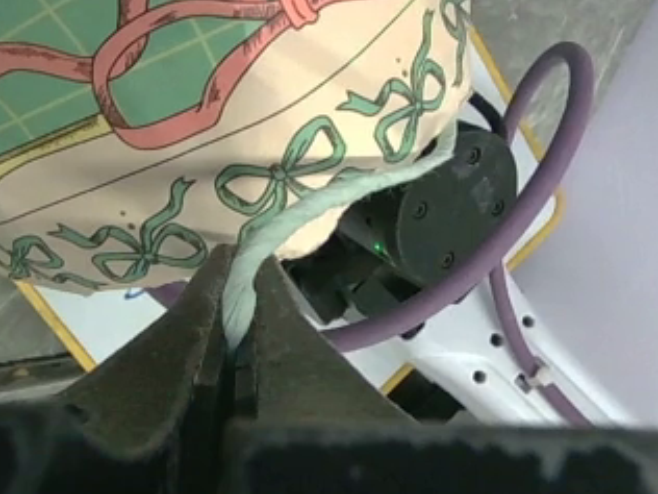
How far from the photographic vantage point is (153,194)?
0.161m

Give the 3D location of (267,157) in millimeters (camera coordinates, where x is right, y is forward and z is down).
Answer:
(-12, 163, -18)

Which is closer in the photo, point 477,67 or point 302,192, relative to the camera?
point 302,192

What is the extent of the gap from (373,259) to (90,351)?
0.157 meters

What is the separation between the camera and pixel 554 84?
744mm

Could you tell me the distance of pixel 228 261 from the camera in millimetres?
135

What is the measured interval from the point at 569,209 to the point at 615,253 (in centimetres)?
7.0

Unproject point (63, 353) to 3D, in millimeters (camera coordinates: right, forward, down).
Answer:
(-161, 495, 64)

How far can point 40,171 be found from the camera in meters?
0.154

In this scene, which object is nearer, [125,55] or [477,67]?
[125,55]

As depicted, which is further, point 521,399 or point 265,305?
point 521,399

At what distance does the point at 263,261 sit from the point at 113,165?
0.141ft

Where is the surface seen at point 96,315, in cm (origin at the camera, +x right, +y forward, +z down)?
(-11.6, 40.7, 3.4)

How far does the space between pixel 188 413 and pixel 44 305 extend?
34.1 centimetres

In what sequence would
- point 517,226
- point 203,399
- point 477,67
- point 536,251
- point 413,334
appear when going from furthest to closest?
point 536,251 > point 477,67 > point 413,334 > point 517,226 > point 203,399

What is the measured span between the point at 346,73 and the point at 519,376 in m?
0.252

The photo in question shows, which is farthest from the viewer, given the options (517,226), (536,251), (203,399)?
(536,251)

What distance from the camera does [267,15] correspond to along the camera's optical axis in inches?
5.84

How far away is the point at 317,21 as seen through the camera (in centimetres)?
15.6

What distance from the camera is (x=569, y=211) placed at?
3.114ft

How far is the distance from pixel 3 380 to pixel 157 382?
1.390 ft

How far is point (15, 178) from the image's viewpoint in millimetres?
154

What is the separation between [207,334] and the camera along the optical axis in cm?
10.2
